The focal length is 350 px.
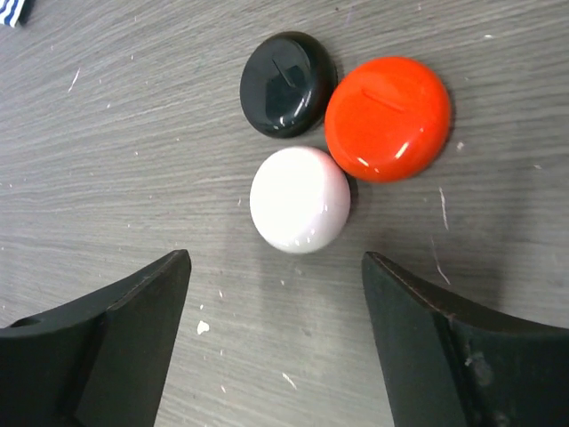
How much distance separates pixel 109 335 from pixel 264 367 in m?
0.121

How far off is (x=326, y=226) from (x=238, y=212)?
0.211 feet

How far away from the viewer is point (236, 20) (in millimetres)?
197

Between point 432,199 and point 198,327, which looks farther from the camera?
point 198,327

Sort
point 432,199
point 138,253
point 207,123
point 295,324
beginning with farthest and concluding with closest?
point 138,253 > point 207,123 > point 295,324 > point 432,199

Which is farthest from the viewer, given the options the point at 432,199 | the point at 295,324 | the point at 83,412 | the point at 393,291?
the point at 295,324

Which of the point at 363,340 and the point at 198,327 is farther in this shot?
the point at 198,327

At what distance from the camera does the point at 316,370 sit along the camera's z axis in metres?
0.171

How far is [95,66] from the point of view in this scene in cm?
27.9

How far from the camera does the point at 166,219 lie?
0.758ft

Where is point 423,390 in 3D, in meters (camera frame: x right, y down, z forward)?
(0.037, 0.044, 0.088)

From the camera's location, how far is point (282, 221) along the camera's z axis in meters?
0.155

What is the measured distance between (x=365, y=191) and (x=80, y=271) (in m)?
0.255

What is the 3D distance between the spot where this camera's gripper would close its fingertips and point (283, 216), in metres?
0.019

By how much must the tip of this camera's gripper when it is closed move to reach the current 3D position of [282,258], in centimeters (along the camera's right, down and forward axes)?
(0.3, 0.3, 3.2)

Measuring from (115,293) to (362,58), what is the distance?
0.452 feet

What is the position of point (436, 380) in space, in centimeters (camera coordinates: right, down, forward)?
(3.7, 3.8, 8.0)

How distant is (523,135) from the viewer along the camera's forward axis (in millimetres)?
124

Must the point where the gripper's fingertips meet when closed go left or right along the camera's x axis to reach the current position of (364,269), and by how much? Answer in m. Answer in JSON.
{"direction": "right", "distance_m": 0.039}

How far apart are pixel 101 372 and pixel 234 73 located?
0.167m

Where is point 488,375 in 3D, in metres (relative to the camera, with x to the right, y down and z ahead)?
(0.037, 0.028, 0.061)

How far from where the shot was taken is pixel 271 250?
0.185 metres

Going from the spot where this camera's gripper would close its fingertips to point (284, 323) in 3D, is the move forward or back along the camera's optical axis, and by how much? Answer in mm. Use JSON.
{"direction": "forward", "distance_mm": 31}

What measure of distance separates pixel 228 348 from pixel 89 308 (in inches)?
5.07

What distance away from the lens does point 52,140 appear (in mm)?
319

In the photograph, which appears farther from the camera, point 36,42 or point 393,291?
point 36,42

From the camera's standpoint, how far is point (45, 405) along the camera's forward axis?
0.210 ft
